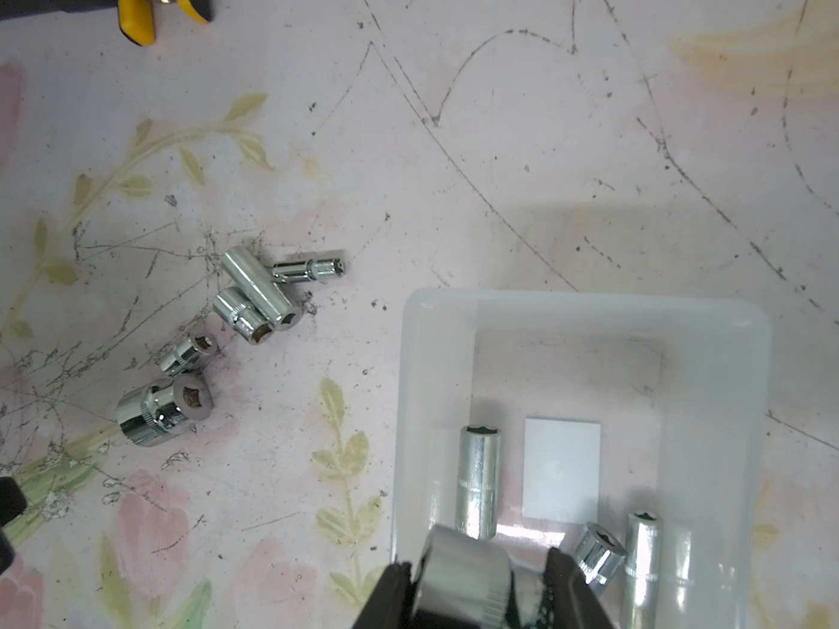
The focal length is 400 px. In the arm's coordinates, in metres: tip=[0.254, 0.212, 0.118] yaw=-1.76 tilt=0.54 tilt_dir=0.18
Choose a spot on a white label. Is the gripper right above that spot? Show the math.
White label: at (561, 468)
Where the gripper would land: (475, 579)
Offset right in the image ~ 0.020 m
Offset up in the image ~ 0.001 m
Image right, in the arm's axes = (cos(yaw), sin(yaw)) = (cos(-1.76), sin(-1.76)) = (-0.188, -0.982)
Image up, in the arm's axes = (-sin(yaw), cos(yaw)) = (0.982, -0.188)
Move = offset right * image right + offset up * image up = 0.020 * (-0.188, -0.982) + 0.001 * (0.982, -0.188) = (-0.003, -0.020) m
Target = tip + move = (0.254, 0.212) + (-0.003, -0.020) = (0.251, 0.192) m
Length of the move = sqrt((-0.003)**2 + (-0.020)**2) = 0.02022 m
Lined up (within 0.02 m)? 0.02022 >= 0.02, so no
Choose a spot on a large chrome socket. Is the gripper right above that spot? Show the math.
Large chrome socket: at (479, 606)
Where the gripper would land: (475, 579)
Offset right in the image ~ 0.005 m
Offset up in the image ~ 0.003 m
Image right, in the arm's axes = (cos(yaw), sin(yaw)) = (cos(-1.76), sin(-1.76)) = (-0.188, -0.982)
Image up, in the arm's axes = (-sin(yaw), cos(yaw)) = (0.982, -0.188)
Move = offset right * image right + offset up * image up = 0.005 * (-0.188, -0.982) + 0.003 * (0.982, -0.188) = (0.002, -0.005) m
Target = tip + move = (0.254, 0.212) + (0.002, -0.005) = (0.256, 0.207) m
Length of the move = sqrt(0.002**2 + (-0.005)**2) = 0.005 m
Lined up (within 0.02 m)? 0.005 < 0.02, so yes
